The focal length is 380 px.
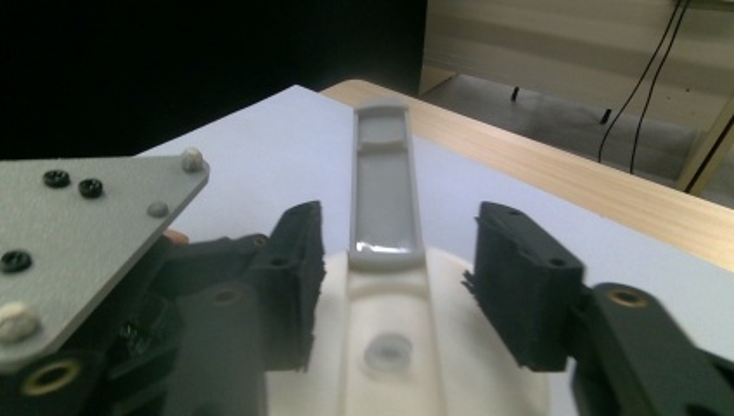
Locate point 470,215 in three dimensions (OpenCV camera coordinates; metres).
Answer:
(0.081, 0.007, 0.295)

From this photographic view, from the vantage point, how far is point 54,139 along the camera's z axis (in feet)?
1.872

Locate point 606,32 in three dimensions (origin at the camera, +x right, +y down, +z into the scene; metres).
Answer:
(0.720, -0.525, 1.118)

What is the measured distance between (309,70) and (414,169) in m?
0.663

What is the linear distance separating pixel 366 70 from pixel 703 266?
0.968 metres

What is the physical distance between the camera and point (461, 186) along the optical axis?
1.062ft

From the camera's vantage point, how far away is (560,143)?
5.200 ft

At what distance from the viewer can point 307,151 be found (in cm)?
38.3

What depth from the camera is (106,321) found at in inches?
2.71

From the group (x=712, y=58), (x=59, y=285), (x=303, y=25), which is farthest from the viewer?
(x=712, y=58)

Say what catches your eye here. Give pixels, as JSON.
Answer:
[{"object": "cap", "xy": [388, 352]}, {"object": "grey strap", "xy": [381, 182]}]

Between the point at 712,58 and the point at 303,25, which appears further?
the point at 712,58

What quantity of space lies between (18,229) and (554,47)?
1452 mm

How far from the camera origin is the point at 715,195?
129.4cm

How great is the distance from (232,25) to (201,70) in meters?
0.108

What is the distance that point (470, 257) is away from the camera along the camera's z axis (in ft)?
0.869

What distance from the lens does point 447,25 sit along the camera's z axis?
56.33 inches
